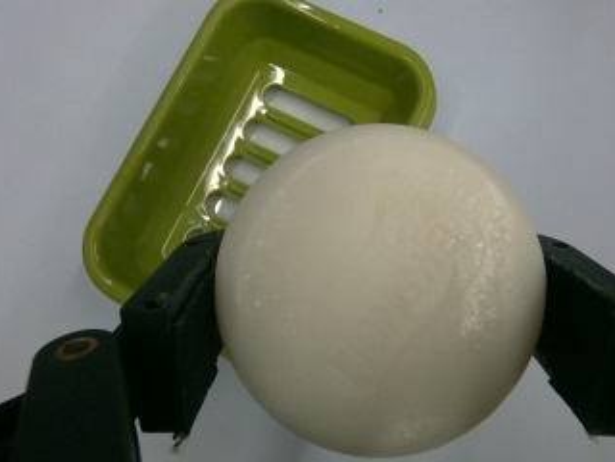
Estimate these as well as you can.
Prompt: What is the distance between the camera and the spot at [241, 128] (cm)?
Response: 18.4 centimetres

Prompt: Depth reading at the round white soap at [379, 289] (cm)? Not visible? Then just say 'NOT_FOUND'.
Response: 7.3 centimetres

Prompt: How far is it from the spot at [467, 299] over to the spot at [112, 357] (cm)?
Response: 5.8 centimetres

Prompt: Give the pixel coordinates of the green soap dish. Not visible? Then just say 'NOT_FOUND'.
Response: [216, 145]

